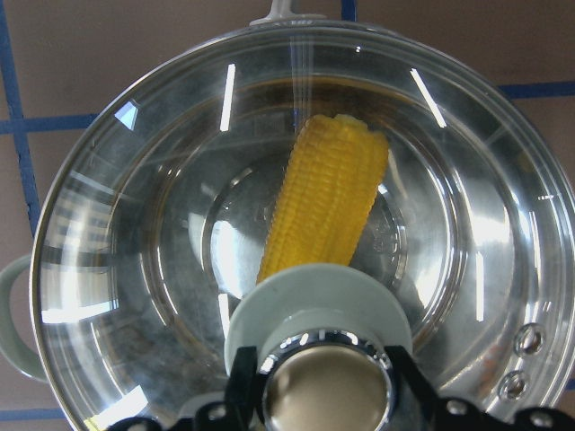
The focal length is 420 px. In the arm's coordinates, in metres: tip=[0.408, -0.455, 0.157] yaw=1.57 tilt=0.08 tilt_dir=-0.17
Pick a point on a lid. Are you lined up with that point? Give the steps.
Lid: at (158, 210)
Spot straight below the gripper: (321, 368)
Error right in the picture ≈ -0.086 m
Error up in the picture ≈ 0.049 m
Picture right, in the arm's axes = (cos(yaw), sin(yaw)) = (cos(1.57), sin(1.57)) = (0.001, 1.000)
Picture up, in the arm's axes = (-sin(yaw), cos(yaw)) = (-1.000, 0.001)
Move = error right × picture right + error up × picture up = -0.086 × (0.001, 1.000) + 0.049 × (-1.000, 0.001) = (-0.049, -0.086) m
New position = tip + move = (0.408, -0.455) + (-0.049, -0.086) = (0.359, -0.541) m
Distance to move = √((-0.049)² + (-0.086)²) = 0.099 m
Lined up (within 0.02 m)? 0.099 ≥ 0.02, so no
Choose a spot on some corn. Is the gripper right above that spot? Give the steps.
Corn: at (338, 159)
Spot straight below the gripper: (321, 368)
Error right in the picture ≈ 0.013 m
Error up in the picture ≈ 0.078 m
Picture right, in the arm's axes = (cos(yaw), sin(yaw)) = (cos(1.57), sin(1.57)) = (0.001, 1.000)
Picture up, in the arm's axes = (-sin(yaw), cos(yaw)) = (-1.000, 0.001)
Move = error right × picture right + error up × picture up = 0.013 × (0.001, 1.000) + 0.078 × (-1.000, 0.001) = (-0.078, 0.013) m
New position = tip + move = (0.408, -0.455) + (-0.078, 0.013) = (0.330, -0.442) m
Distance to move = √((-0.078)² + 0.013²) = 0.079 m
Lined up (within 0.02 m)? 0.079 ≥ 0.02, so no
